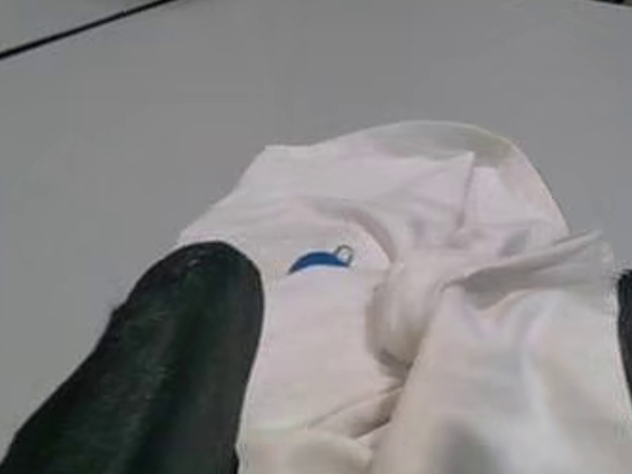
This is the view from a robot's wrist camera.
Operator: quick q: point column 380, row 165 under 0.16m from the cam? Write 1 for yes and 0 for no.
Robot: 0
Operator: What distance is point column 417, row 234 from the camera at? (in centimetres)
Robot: 29.4cm
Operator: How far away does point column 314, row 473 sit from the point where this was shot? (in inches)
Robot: 6.6in
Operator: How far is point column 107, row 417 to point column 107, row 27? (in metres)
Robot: 0.597m
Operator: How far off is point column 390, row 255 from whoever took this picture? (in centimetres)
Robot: 28.8cm
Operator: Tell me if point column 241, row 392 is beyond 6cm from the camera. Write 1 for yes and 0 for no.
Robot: 1
